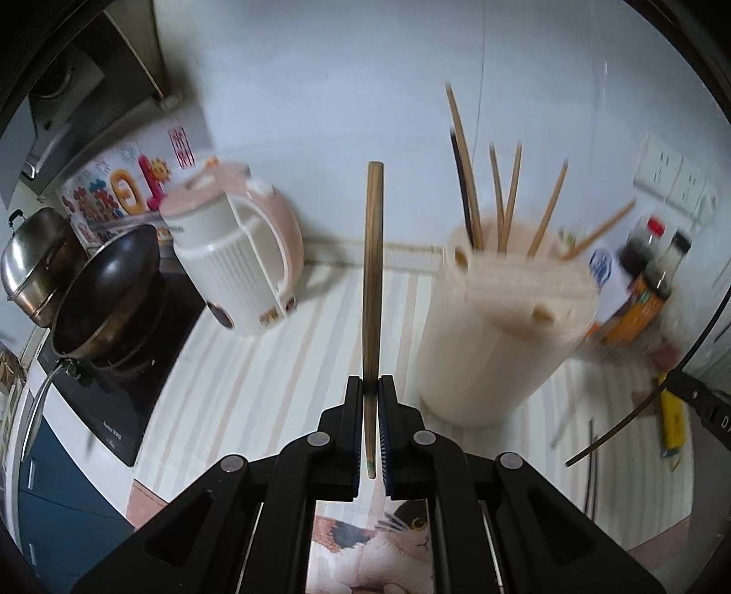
Question: Tell which is farther away: the beige chopstick holder located at (494, 329) or the pink-and-white kettle located at (238, 256).
Answer: the pink-and-white kettle

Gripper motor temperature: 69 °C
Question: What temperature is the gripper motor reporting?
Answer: 69 °C

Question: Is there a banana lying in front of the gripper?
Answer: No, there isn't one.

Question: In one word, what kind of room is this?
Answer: Kitchen

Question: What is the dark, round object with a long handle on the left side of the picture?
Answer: It is a frying pan or wok tilted on the stove.

